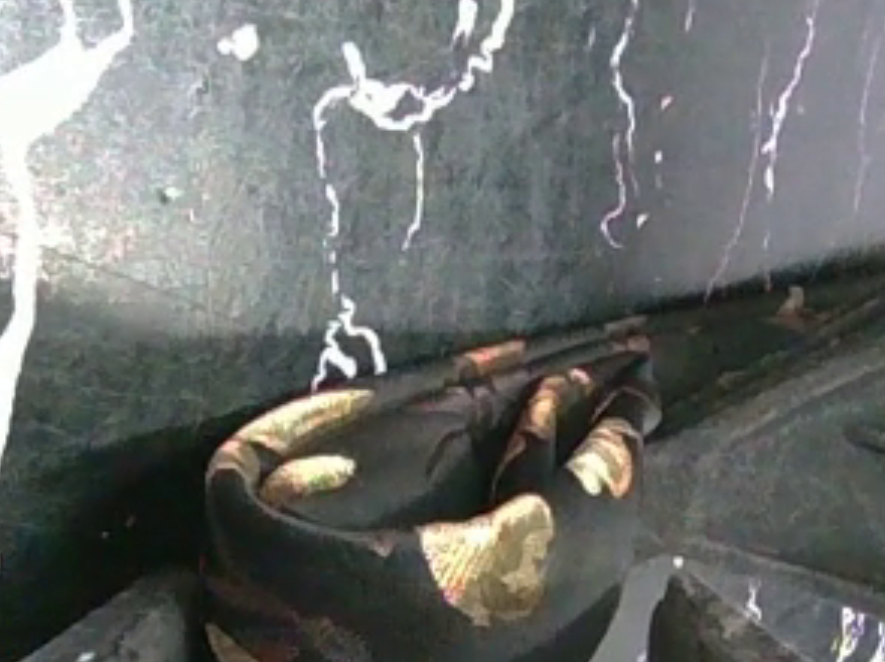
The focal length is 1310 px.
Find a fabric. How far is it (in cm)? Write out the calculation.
Position in the image: (424, 515)
Endpoints: (203, 575), (620, 585)
Apparent span = √((620 - 203)² + (585 - 575)²) = 417 px
Real span ≈ 4.3 cm
Depth = focal length × real span / apparent span = 1310 × 4.3 / 417 = 13.5 cm
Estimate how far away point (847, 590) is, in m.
0.174
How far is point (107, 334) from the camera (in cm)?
13.2
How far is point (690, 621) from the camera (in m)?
0.128
